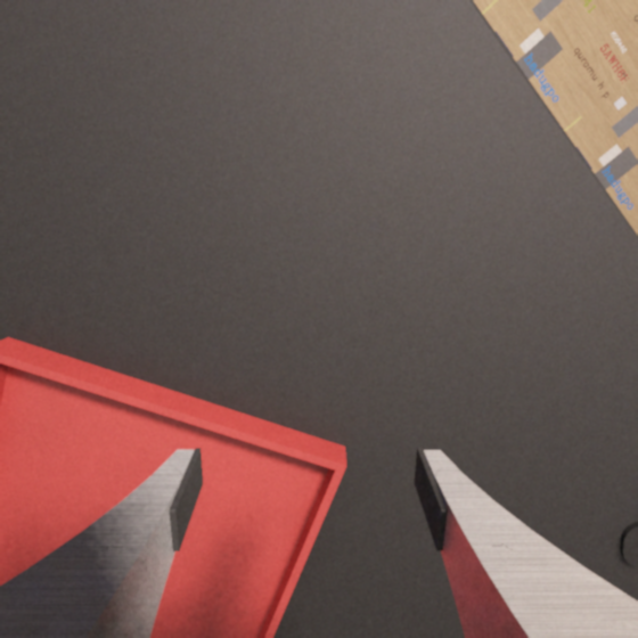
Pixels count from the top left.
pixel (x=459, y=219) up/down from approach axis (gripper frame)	Up by 40 mm
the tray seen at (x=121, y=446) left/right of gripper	Left
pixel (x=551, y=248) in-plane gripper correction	Right by 109 mm / up by 27 mm
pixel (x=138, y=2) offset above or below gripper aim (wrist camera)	Up by 124 mm
